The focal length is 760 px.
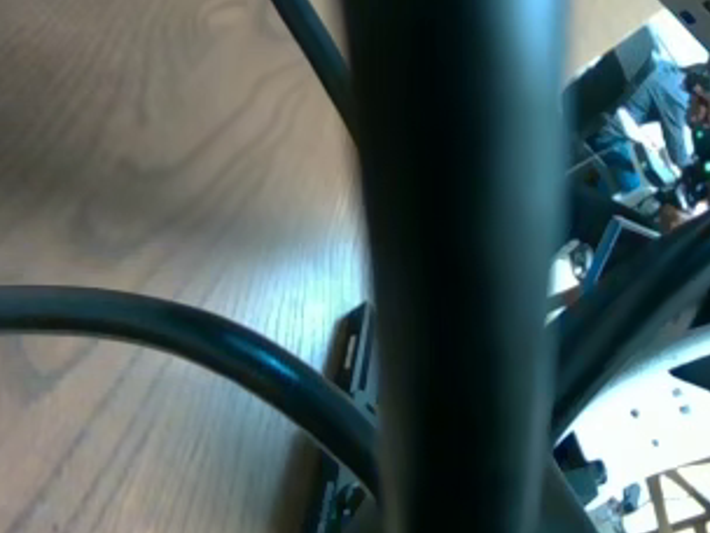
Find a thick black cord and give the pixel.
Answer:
(437,146)

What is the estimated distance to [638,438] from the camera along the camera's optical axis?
379 millimetres

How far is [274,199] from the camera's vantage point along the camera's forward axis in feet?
2.040

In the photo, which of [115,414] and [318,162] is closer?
[115,414]

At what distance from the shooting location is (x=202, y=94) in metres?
0.620

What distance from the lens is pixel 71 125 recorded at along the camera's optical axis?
0.491 meters

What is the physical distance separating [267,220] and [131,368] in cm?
19.7

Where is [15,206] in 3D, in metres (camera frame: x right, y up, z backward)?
(-0.175, 0.032, -0.429)

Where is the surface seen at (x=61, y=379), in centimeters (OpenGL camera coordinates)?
(-13.9, -5.4, -39.8)

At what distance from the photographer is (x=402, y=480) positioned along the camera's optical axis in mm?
62

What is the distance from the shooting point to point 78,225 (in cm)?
45.5

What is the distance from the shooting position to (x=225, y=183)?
0.583m

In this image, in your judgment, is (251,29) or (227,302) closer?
(227,302)

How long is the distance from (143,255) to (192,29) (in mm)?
265

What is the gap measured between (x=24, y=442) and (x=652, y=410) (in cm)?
30.0

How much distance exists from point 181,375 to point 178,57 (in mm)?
287

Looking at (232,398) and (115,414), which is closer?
(115,414)

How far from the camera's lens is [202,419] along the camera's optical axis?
1.478ft
